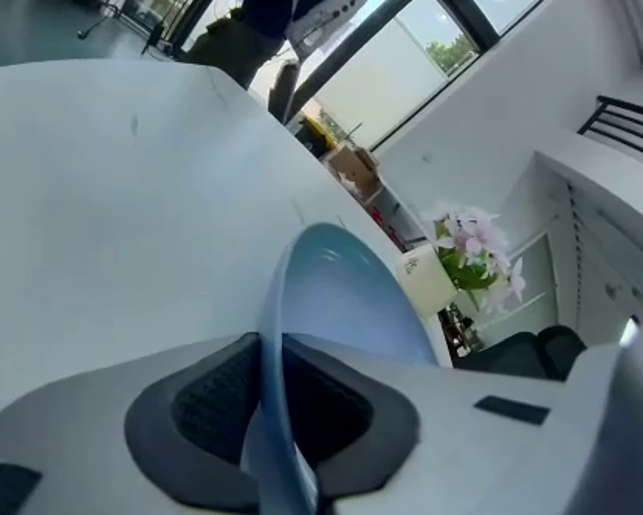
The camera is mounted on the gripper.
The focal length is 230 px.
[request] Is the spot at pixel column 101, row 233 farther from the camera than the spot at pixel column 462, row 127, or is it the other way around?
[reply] the spot at pixel column 462, row 127
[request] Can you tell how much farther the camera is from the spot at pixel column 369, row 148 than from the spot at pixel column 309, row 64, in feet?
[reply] 1.8 ft
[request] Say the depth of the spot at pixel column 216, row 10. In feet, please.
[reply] 4.8 ft
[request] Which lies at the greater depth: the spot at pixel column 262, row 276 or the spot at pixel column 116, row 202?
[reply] the spot at pixel column 262, row 276
